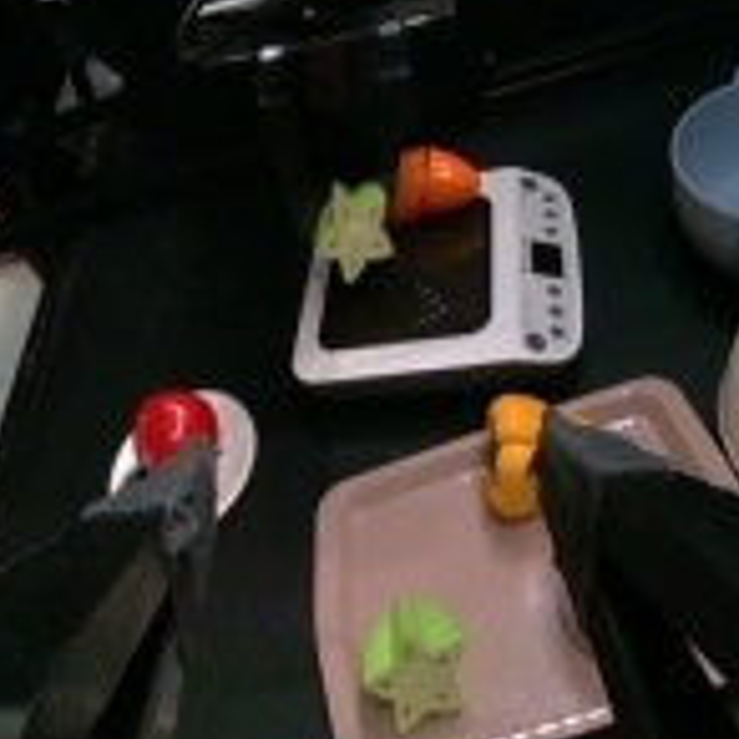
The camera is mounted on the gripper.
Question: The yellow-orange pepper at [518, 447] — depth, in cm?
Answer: About 43.5 centimetres.

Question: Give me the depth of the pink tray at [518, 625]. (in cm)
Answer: About 40.6 centimetres.

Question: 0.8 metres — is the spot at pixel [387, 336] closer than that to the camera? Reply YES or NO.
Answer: YES.

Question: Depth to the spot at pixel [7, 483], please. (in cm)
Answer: About 56.2 centimetres.

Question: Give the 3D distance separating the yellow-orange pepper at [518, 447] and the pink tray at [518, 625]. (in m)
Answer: About 0.071 metres.

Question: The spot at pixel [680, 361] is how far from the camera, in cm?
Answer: About 48.7 centimetres.

